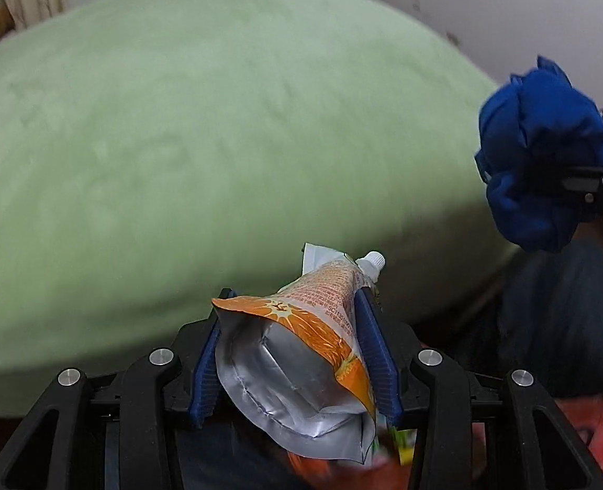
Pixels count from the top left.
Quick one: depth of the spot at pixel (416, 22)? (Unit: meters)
0.561
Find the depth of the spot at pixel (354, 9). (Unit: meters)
0.583
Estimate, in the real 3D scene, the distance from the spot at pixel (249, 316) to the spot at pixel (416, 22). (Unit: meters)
0.747
